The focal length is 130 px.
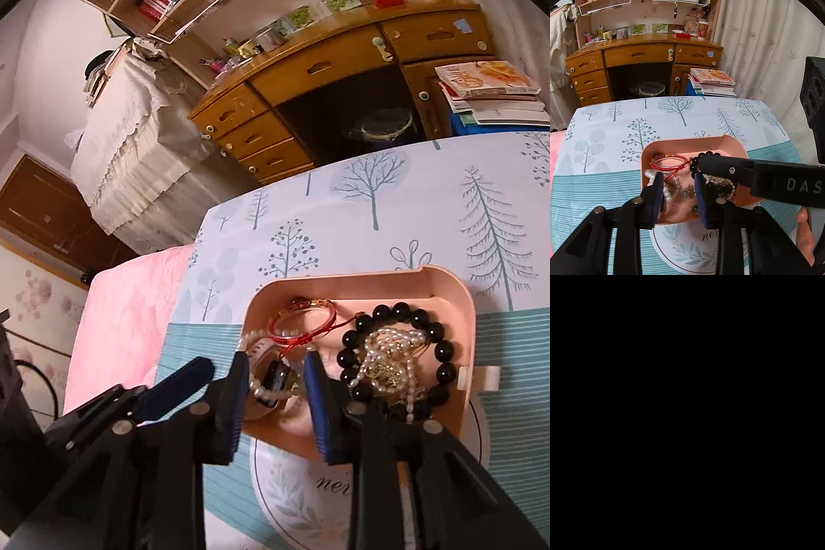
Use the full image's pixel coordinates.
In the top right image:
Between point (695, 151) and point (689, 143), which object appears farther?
point (695, 151)

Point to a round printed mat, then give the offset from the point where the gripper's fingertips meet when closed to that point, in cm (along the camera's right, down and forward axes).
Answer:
(691, 252), offset (2.1, 13.5, 1.4)

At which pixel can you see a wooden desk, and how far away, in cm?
(640, 55), 71.5 cm

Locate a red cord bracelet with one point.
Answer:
[667, 163]

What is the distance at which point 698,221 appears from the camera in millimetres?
177

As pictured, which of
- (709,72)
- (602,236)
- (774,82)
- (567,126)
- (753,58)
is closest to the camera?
(602,236)

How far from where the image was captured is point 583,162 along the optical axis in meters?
0.199

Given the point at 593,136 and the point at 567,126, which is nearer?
the point at 593,136

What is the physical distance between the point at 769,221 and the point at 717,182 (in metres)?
0.149

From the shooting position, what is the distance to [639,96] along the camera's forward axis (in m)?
1.091

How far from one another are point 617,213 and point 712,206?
0.205 feet

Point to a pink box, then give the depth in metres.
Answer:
(684,141), 0.220 metres

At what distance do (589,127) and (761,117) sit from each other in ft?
1.648

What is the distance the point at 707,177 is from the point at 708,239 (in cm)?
10.5

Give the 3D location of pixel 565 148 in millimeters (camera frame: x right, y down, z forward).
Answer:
(-284, 23, 204)

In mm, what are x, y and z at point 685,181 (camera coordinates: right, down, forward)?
(-3, 76, 216)

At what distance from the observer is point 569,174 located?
0.175 metres

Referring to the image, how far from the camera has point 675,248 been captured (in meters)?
0.143

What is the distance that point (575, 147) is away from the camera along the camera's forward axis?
0.215m

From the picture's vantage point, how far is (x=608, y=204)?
16.5 centimetres

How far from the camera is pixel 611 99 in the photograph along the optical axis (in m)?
0.934

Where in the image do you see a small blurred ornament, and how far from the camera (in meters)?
(688, 193), 0.198 meters
